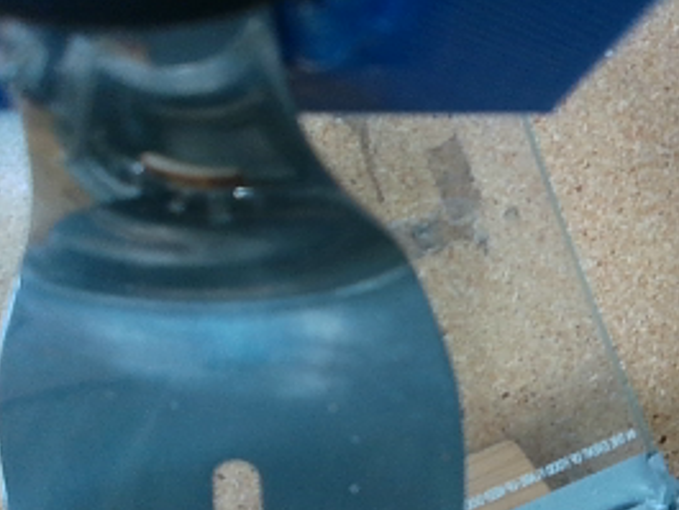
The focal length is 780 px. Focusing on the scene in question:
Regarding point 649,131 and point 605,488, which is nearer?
point 605,488

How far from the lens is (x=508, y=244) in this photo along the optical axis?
0.775 ft

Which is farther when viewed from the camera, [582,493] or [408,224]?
[408,224]

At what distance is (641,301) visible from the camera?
0.245 meters

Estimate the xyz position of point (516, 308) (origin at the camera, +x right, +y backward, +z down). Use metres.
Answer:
(0.055, -0.240, 0.017)

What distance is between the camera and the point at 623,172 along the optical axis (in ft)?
0.775

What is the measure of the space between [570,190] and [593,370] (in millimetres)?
58

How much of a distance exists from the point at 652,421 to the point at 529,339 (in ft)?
0.172

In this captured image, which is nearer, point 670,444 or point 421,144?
point 421,144

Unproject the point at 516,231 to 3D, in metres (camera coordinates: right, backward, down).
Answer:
(0.054, -0.236, -0.007)

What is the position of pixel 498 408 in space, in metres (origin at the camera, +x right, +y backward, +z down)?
(0.050, -0.246, 0.049)

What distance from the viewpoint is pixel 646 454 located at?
181 mm

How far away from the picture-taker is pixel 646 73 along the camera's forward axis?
231mm

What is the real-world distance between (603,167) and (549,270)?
35 millimetres

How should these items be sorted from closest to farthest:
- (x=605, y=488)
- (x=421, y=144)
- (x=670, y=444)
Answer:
(x=605, y=488) < (x=421, y=144) < (x=670, y=444)

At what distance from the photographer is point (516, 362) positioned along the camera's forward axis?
0.800 feet

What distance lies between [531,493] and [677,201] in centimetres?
11.0

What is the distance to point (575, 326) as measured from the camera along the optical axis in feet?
0.799

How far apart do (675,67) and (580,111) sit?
0.102ft

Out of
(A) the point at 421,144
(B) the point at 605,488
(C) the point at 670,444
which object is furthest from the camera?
(C) the point at 670,444

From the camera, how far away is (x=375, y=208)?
0.754 feet

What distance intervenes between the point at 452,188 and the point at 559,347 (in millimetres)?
62

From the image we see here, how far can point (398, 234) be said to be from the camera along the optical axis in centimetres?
23.2
